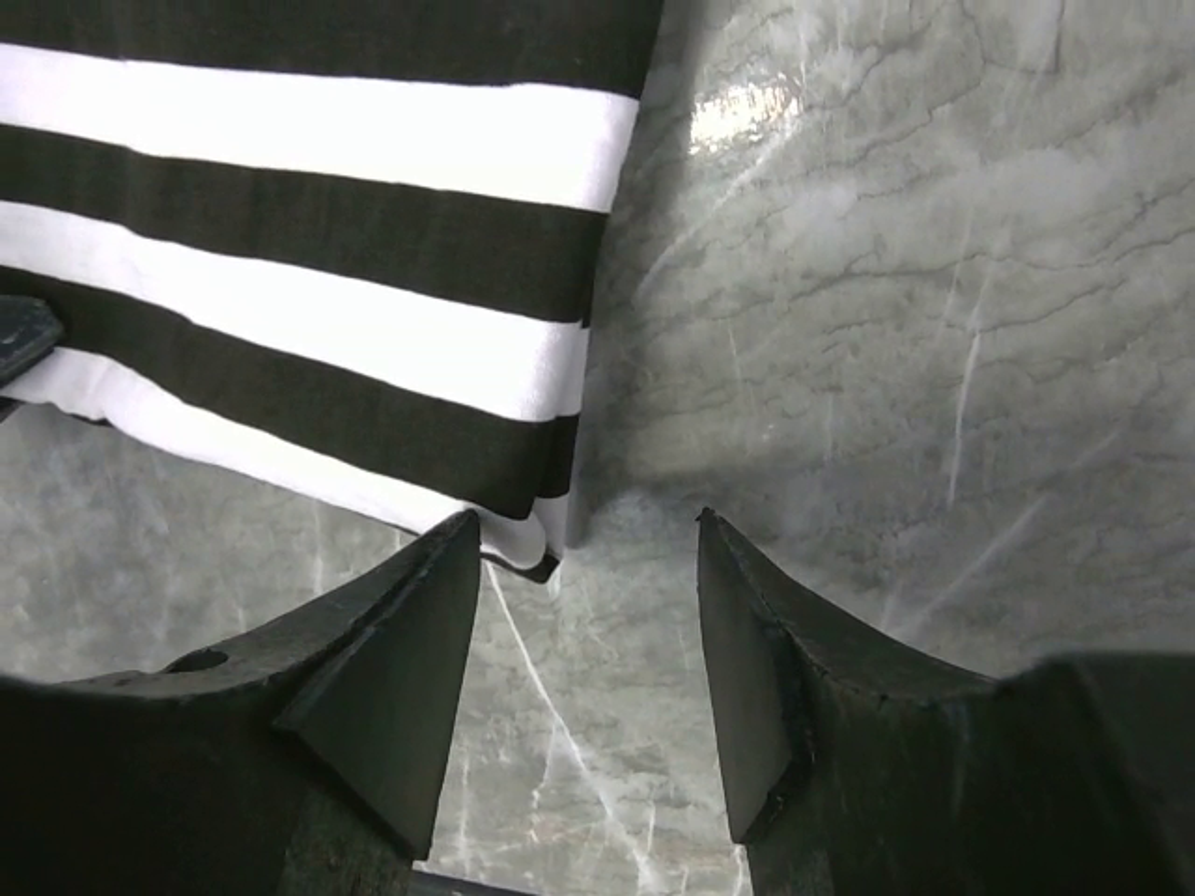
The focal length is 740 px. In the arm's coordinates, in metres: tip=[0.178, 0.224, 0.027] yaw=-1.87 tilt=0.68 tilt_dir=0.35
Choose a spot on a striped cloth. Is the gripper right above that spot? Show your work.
Striped cloth: at (305, 223)
Going straight down, the gripper lands at: (625, 501)
Offset right in the image ≈ -0.063 m
Offset up in the image ≈ 0.060 m
Image right, in the arm's axes = (cos(yaw), sin(yaw)) = (cos(-1.87), sin(-1.87)) = (-0.295, -0.956)
Image up, in the arm's axes = (-sin(yaw), cos(yaw)) = (0.956, -0.295)
Move = offset right · image right + offset up · image up = -0.063 · (-0.295, -0.956) + 0.060 · (0.956, -0.295) = (0.076, 0.043) m
Goal = tip + move = (0.178, 0.224) + (0.076, 0.043) = (0.254, 0.267) m
Length of the move = √(0.076² + 0.043²) = 0.087 m
Lined up (within 0.02 m)? 0.087 ≥ 0.02, so no
